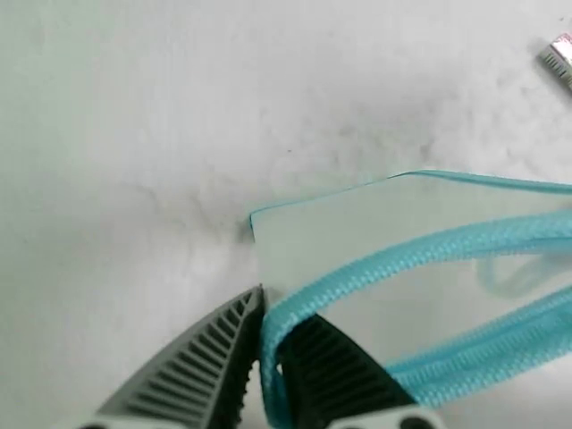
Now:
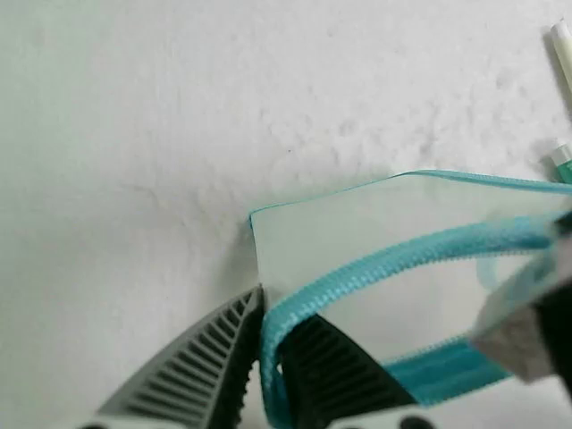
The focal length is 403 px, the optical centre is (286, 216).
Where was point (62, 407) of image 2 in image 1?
[63, 405]
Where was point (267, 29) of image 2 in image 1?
[268, 30]
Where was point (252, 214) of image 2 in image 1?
[252, 215]
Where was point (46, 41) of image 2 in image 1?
[48, 42]
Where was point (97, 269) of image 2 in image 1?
[99, 268]
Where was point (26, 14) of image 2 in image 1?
[28, 15]
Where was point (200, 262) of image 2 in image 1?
[201, 261]
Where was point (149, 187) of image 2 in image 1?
[150, 187]
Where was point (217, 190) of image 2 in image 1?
[218, 190]
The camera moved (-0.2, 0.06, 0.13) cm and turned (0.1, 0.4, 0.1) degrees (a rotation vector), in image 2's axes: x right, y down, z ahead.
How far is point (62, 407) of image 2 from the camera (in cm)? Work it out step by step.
Same point in image 1: (63, 405)
Lens distortion: small
Without the rotation = (63, 405) rotated by (-0.1, -0.4, -0.1) degrees = (59, 407)
Shift in x = 59 - 62 = -3 px, too small to triangulate
Estimated depth ≈ 29.0 cm
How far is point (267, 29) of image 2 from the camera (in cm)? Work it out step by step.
Same point in image 1: (268, 30)
Lens distortion: small
Without the rotation = (268, 30) rotated by (-0.1, -0.4, -0.1) degrees = (265, 31)
Shift in x = 265 - 267 = -2 px, too small to triangulate
Estimated depth ≈ 33.3 cm
